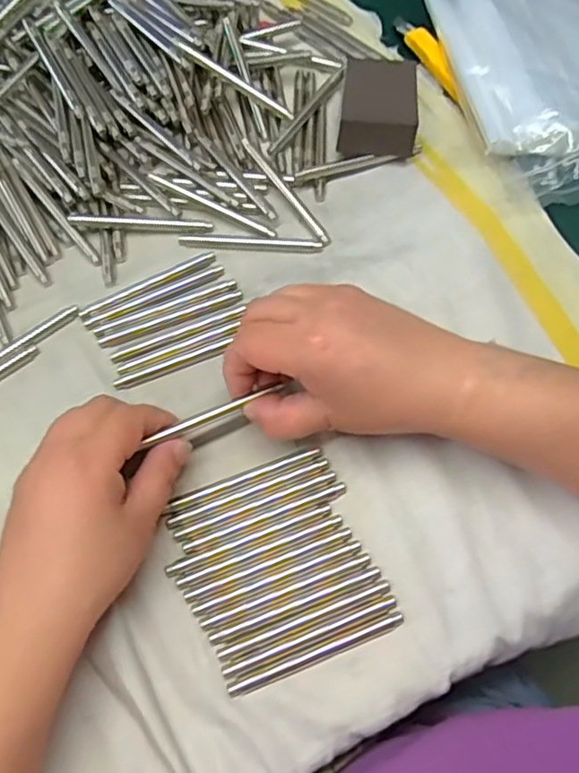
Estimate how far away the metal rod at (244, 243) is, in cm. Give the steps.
Endpoints: (177, 240), (325, 246)
Real size ≈ 9.6 cm
Apparent size = √((325 − 177)² + (246 − 240)²) = 148 px
Focal length ≈ 640 px
Depth = focal length × real size / apparent size = 640 × 9.6 / 148 = 41.5 cm
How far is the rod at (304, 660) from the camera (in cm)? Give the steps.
Endpoints: (227, 689), (401, 613)
Real size ≈ 9.5 cm
Apparent size = √((401 − 227)² + (689 − 613)²) = 190 px
Depth = focal length × real size / apparent size = 640 × 9.5 / 190 = 32.0 cm
